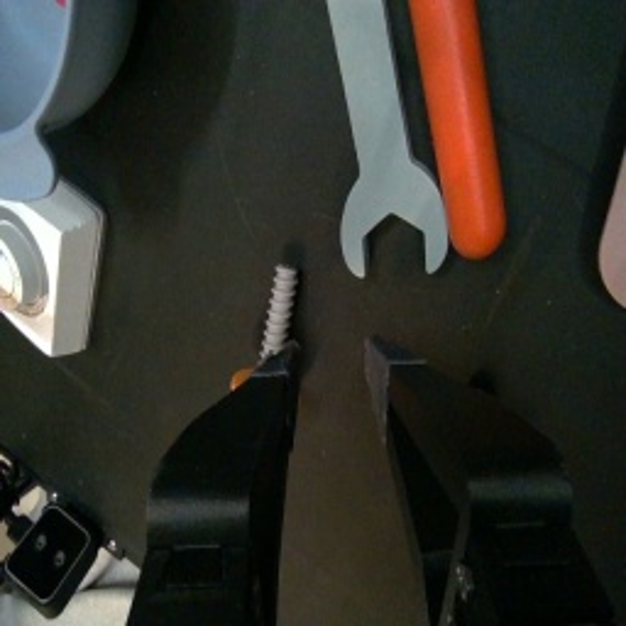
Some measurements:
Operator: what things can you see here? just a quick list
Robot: wrench, screw, orange rod-like handle, white block, grey-blue container, black gripper jaws
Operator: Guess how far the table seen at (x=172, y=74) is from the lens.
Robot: Approximately 18.6 cm.
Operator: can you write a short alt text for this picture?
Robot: a black gripper reaches over a dark surface with a screw, a wrench and other items on it.
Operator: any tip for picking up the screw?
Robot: grip it gently across the shaft and mind the pointed end
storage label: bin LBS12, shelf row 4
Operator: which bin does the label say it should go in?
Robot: LBS12
